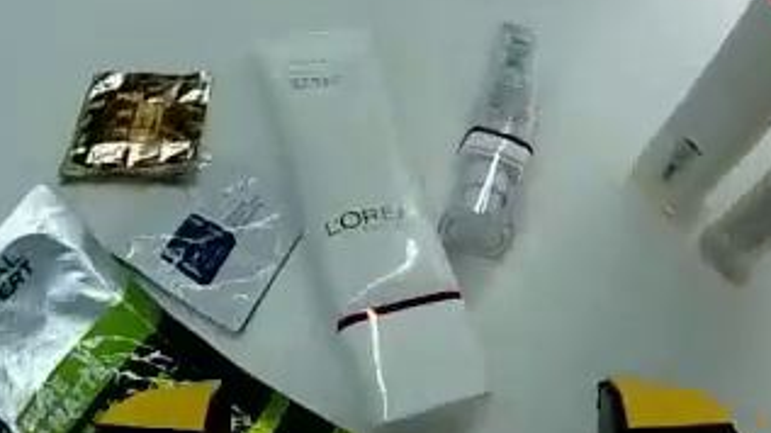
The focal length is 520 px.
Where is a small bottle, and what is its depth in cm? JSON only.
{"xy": [499, 137], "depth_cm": 20.8}
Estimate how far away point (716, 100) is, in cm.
19.4
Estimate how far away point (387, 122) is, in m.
0.216
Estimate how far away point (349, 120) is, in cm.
21.0
